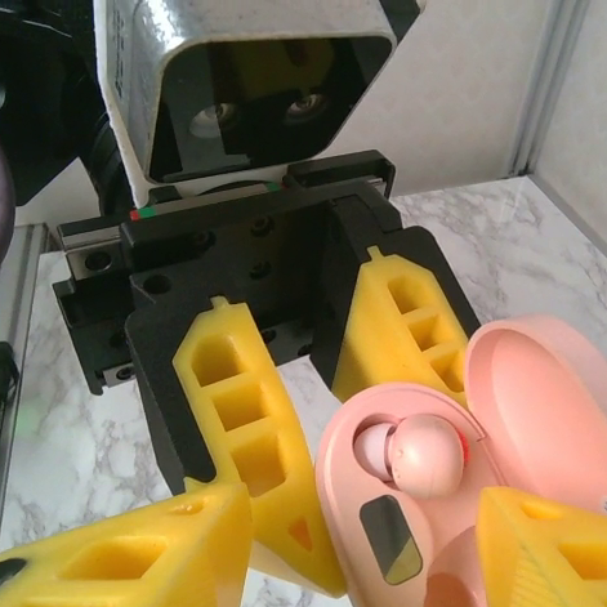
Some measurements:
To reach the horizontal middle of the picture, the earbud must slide left.
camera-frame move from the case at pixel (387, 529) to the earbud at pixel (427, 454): 8 millimetres to the right, 14 millimetres up and 3 millimetres forward
